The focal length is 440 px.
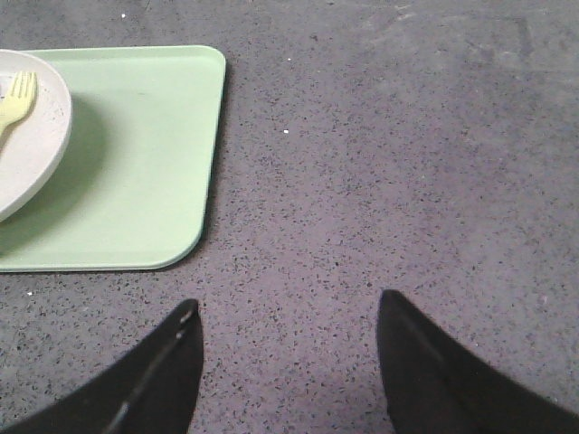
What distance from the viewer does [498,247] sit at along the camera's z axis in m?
0.32

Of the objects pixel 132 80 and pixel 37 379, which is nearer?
pixel 37 379

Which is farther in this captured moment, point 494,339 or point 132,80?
point 132,80

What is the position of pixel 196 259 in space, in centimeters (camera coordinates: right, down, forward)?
(-6.6, 3.8, 32.6)

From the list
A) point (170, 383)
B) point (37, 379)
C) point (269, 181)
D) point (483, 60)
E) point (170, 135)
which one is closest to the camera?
point (170, 383)

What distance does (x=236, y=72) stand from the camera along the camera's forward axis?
462 millimetres

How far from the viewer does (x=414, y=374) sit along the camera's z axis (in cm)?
8.7

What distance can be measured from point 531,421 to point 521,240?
0.29 meters

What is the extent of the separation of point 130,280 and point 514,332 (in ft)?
0.84

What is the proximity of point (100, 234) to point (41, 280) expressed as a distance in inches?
1.98

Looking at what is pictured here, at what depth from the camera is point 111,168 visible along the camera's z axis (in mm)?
381

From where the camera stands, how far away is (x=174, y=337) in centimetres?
9.1

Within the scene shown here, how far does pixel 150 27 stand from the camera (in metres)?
0.52

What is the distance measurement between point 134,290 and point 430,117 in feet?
0.95

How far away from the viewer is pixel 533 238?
0.32 meters

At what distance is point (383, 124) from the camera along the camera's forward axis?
0.40 metres

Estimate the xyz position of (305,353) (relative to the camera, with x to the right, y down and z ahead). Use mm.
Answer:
(12, 92, 280)

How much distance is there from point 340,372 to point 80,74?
39.3 cm

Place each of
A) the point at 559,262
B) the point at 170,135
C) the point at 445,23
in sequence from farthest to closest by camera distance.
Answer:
the point at 445,23 > the point at 170,135 > the point at 559,262

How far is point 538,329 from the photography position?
0.28 meters

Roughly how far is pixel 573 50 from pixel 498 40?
73 mm

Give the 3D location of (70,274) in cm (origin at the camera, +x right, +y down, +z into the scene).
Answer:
(-15.6, 4.9, 32.3)

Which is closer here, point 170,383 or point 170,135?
point 170,383
